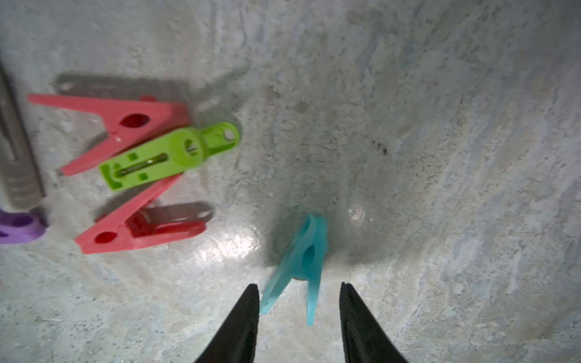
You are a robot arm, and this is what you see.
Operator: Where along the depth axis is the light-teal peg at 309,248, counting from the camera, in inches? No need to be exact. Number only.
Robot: 4
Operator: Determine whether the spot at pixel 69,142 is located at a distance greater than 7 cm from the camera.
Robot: yes
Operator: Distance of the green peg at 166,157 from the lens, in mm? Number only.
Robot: 74
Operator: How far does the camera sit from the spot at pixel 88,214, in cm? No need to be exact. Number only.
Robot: 10
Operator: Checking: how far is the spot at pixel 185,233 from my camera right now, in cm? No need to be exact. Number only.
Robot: 9
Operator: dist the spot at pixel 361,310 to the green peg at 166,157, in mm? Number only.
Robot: 88
